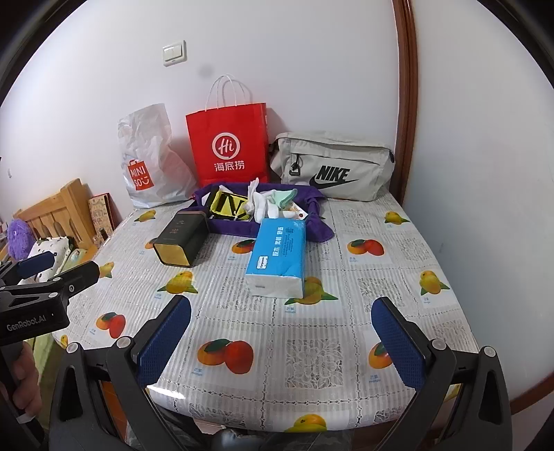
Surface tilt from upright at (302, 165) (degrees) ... 23
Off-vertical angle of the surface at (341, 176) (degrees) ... 13
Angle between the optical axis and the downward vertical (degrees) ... 56
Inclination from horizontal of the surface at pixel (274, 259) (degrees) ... 4
